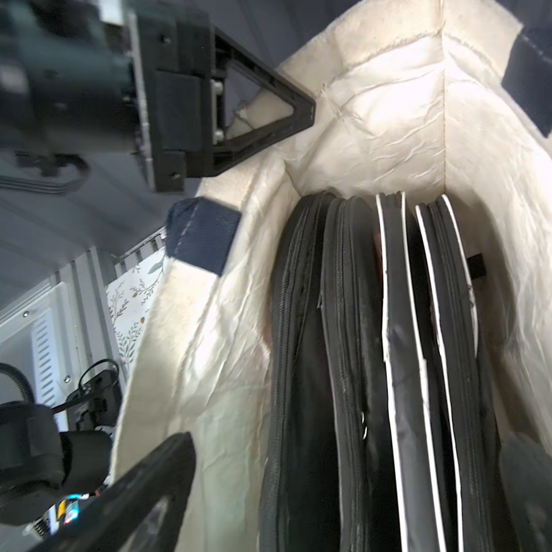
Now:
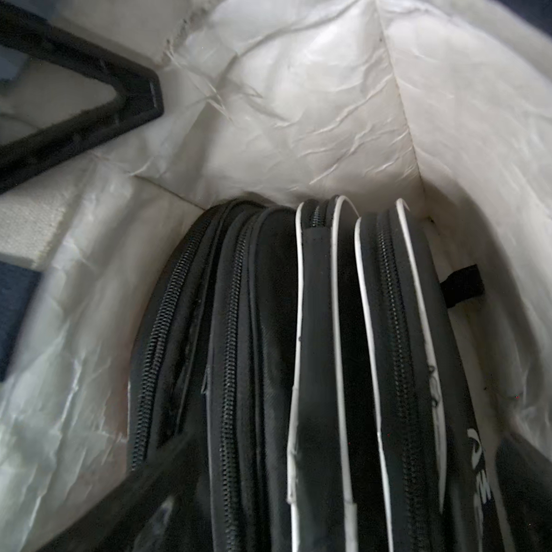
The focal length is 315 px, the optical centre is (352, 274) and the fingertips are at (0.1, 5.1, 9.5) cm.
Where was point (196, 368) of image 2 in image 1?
[312, 292]
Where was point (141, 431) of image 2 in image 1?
[281, 329]
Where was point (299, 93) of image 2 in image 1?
[386, 118]
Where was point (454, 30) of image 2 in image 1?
[487, 94]
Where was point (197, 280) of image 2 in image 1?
[308, 239]
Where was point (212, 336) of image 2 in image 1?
[323, 272]
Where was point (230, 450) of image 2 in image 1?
[343, 336]
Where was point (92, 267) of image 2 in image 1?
[262, 216]
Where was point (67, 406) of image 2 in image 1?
[243, 304]
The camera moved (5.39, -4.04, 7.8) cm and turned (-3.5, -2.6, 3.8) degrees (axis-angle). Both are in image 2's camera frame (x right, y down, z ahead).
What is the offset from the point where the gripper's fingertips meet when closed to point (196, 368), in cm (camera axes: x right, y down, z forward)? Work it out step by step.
Match in image 1: (312, 292)
Lens distortion: small
With the camera's turn undone = (312, 292) rotated by (3.5, 2.6, -3.8) degrees = (327, 275)
Parallax in x = 327 - 196 = 131 px
Pixels from centre = 327 - 352 = -25 px
Depth = (focal length * move right - pixels from centre * move ahead) / parallax = (315 * 5.39 - (-25) * 7.8) / 131 = (1697.85 - (-195)) / 131 = 1892.85 / 131 = 14.4 cm
Right of the camera ~ -7.2 cm
Down from the camera ~ 4.1 cm
From the fingertips = (right, down, depth) - fingertips = (-7.2, 4.1, 14.4) - (0.1, 5.1, 9.5) = (-7.3, -1.0, 4.9) cm
Would closing now pinch that exact spot? no
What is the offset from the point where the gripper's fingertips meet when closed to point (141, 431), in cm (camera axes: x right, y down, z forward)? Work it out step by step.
Match in image 1: (281, 329)
Lens distortion: small
With the camera's turn undone = (281, 329) rotated by (3.5, 2.6, -3.8) degrees = (300, 313)
Parallax in x = 300 - 141 = 159 px
Pixels from centre = 300 - 352 = -52 px
Depth = (focal length * move right - pixels from centre * move ahead) / parallax = (315 * 5.39 - (-52) * 7.8) / 159 = (1697.85 - (-405.6)) / 159 = 2103.45 / 159 = 13.2 cm
Right of the camera ~ -8.8 cm
Down from the camera ~ 6.2 cm
From the fingertips = (right, down, depth) - fingertips = (-8.8, 6.2, 13.2) - (0.1, 5.1, 9.5) = (-8.9, 1.1, 3.7) cm
Would closing now pinch that exact spot? no
